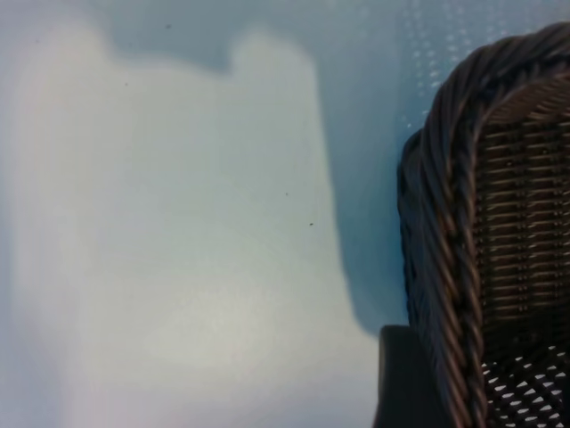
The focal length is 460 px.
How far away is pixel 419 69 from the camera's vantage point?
9.45 inches

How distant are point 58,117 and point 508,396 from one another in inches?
11.31

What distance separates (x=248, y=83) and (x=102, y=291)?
12.9 centimetres

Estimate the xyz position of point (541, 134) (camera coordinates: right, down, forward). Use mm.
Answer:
(132, -36, 244)

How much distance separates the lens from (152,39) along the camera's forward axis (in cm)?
21.7

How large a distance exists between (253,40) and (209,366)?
17.5 cm

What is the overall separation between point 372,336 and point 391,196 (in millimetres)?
85

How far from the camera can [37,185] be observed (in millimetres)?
218

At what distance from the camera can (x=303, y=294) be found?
26.0cm

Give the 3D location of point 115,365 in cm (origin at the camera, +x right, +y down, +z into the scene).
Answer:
(-9.3, 8.6, 24.6)

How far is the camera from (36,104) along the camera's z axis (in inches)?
8.34

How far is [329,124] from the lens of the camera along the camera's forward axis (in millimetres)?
239

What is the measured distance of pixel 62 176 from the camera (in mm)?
220

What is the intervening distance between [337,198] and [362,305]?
0.07 meters

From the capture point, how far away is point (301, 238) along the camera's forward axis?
25.1 centimetres

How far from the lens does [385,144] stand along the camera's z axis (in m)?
0.25

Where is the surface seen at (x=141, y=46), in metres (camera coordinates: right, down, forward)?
(-0.070, -0.073, 0.217)

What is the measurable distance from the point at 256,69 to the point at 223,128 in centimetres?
3.3
